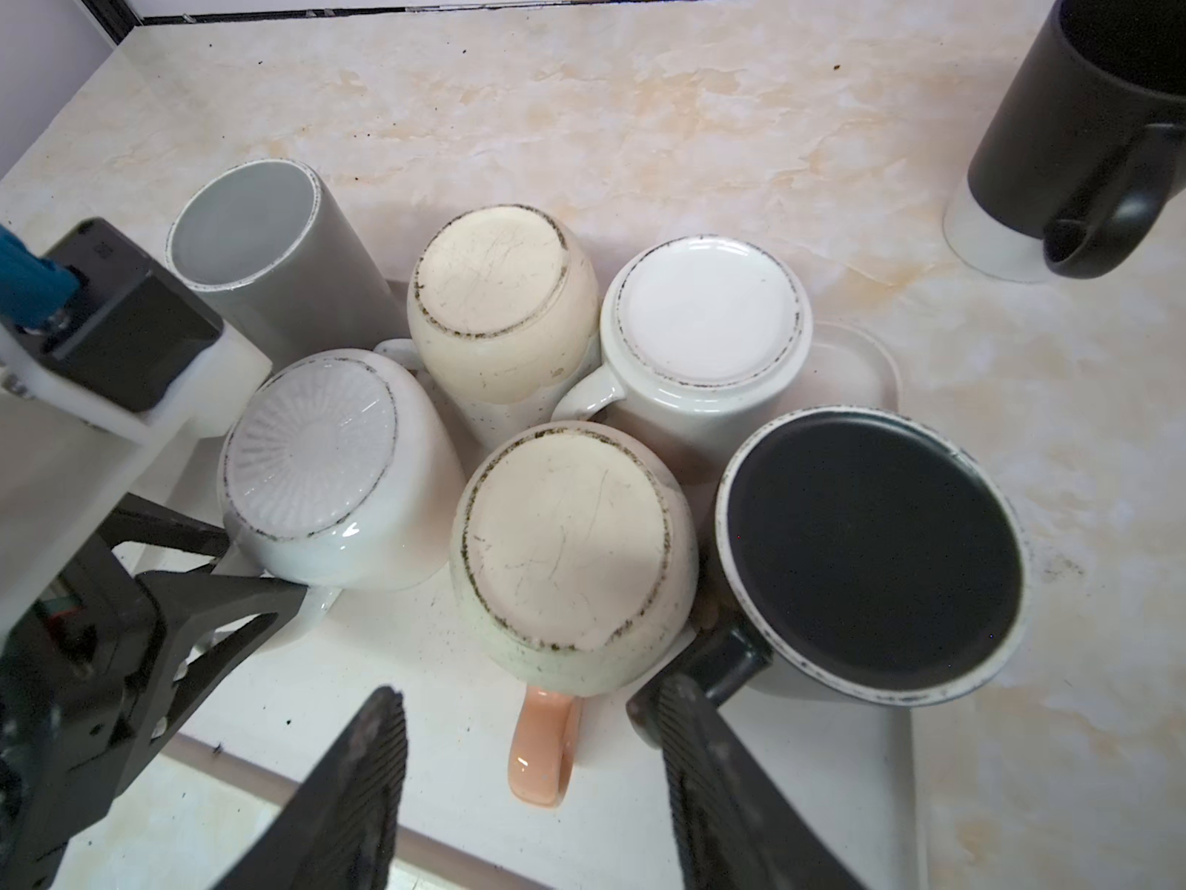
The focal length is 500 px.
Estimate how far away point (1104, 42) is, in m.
0.230
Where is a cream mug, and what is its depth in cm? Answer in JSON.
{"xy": [573, 529], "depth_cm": 16.2}
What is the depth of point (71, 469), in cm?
11.9
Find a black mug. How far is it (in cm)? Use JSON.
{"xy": [1027, 217], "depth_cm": 23.9}
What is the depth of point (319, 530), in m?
0.182
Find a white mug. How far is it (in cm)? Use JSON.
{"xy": [706, 313], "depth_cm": 19.9}
